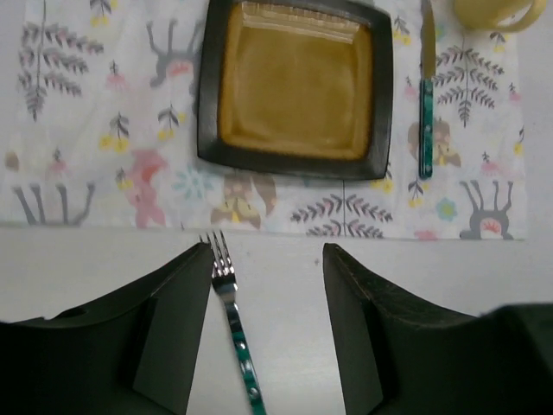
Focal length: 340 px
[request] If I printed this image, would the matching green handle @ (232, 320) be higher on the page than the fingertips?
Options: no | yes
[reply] no
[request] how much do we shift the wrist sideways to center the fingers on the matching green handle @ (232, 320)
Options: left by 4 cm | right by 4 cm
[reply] left by 4 cm
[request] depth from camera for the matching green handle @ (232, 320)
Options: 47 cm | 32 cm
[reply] 32 cm
